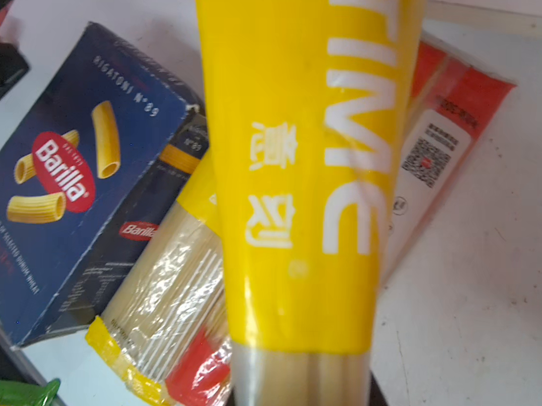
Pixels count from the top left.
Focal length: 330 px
[INFO] lens-to-spot at (533, 339) distance: 18.3 centimeters
[INFO] camera-to-spot at (179, 307) distance: 25.2 centimeters
[INFO] closest to lens, the spot at (405, 252) or the spot at (110, 1): the spot at (405, 252)
[INFO] the spot at (299, 7) z-depth: 5.0 centimeters
[INFO] the spot at (54, 182) camera distance: 26.3 centimeters
